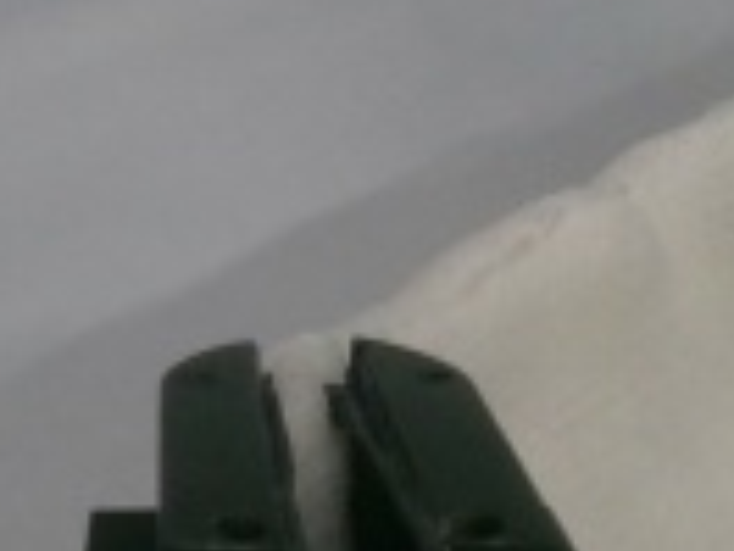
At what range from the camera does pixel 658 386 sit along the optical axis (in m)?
0.14

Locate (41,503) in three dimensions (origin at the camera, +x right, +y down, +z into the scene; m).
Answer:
(-0.040, 0.028, 0.142)

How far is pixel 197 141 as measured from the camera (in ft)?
0.63

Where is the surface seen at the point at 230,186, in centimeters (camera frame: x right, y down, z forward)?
(-2.2, -1.4, 18.8)

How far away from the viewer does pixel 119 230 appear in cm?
17.4

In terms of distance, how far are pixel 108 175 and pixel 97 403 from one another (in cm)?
4.1

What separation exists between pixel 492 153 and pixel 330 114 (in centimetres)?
2.9

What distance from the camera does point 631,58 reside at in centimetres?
24.8

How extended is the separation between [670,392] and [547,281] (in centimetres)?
2.1

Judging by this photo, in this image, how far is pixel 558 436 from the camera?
12.8 centimetres

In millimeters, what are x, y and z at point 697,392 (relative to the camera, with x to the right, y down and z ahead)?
(36, 14, 143)

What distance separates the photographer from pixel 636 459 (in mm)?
134

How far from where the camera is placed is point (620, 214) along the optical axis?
0.14 meters

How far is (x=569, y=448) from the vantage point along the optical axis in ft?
0.42

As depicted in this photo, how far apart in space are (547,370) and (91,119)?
0.09m

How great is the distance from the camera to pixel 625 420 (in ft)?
0.44
